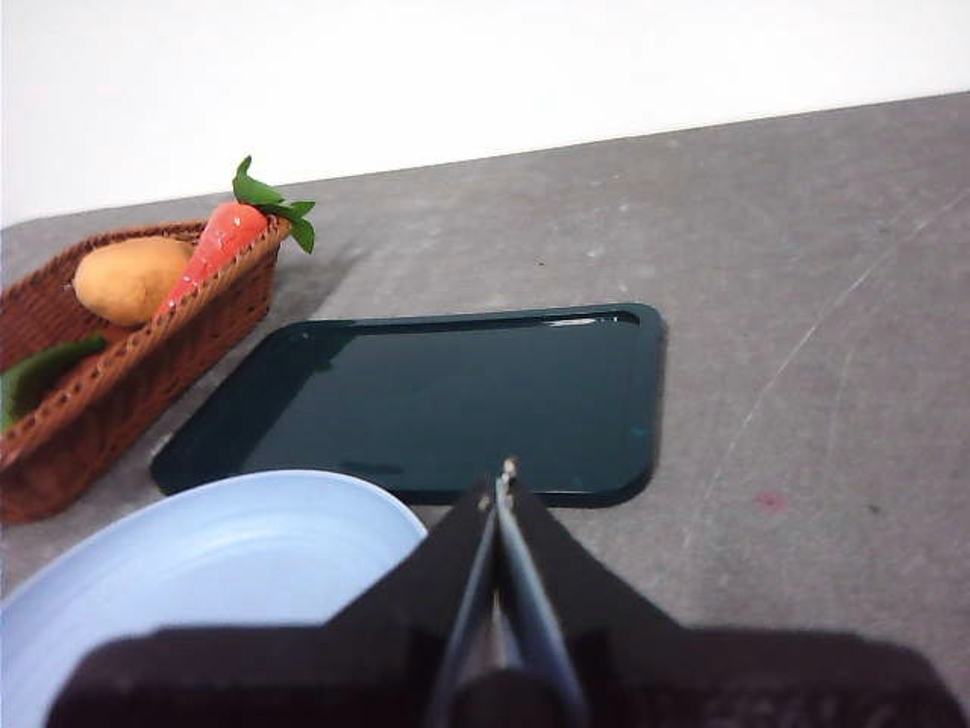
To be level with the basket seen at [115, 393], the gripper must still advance 22.2 cm.
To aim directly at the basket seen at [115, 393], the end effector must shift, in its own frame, down.
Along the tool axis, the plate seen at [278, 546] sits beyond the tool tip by 14.4 cm.
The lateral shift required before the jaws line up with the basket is 20.4 cm to the left.
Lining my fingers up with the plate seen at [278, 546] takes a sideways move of 9.9 cm to the left.
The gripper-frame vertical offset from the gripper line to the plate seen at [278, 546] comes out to 11.8 cm down.
